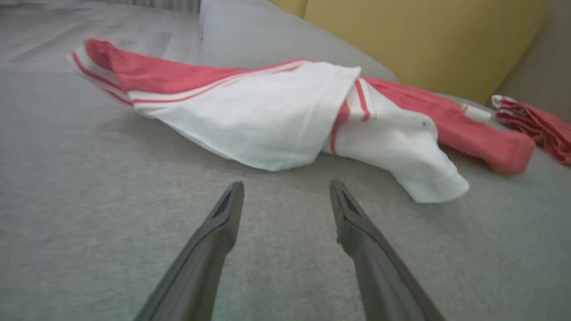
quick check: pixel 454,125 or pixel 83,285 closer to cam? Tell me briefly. Pixel 83,285 is in front.
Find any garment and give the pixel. 267,111
